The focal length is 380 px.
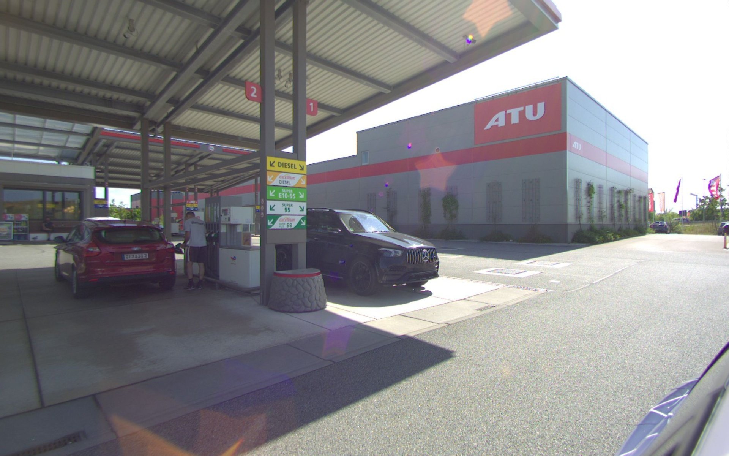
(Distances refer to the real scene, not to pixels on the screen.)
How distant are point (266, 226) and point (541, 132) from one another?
68.4ft

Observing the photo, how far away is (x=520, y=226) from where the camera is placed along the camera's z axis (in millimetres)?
23296

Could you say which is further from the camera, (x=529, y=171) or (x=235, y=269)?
(x=529, y=171)

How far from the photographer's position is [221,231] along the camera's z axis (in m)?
8.54

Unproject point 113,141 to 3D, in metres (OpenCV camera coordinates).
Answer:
(-15.54, -5.00, 23.78)

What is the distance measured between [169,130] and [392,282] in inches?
451

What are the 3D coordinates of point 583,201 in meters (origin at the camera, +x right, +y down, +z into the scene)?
(13.50, -1.28, 22.76)

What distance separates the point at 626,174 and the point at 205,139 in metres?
32.2

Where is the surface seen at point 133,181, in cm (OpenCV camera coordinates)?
(-2147, -388, 3572)

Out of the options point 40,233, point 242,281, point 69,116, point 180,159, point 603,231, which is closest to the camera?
point 242,281

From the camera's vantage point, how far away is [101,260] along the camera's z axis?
697 cm

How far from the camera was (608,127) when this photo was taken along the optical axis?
89.0 ft

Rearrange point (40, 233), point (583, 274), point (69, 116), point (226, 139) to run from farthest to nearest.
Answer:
point (40, 233) → point (226, 139) → point (69, 116) → point (583, 274)

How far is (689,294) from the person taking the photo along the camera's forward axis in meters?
7.75

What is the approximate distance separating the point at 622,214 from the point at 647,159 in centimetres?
1354

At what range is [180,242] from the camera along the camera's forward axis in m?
8.25

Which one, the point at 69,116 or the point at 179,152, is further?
the point at 179,152

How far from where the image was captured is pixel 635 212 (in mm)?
33179

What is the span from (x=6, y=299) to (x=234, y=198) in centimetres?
451

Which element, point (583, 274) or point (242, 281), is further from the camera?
point (583, 274)

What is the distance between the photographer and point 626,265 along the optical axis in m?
12.4

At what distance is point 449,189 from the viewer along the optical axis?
27.1 metres

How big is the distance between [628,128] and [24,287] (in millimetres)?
39121
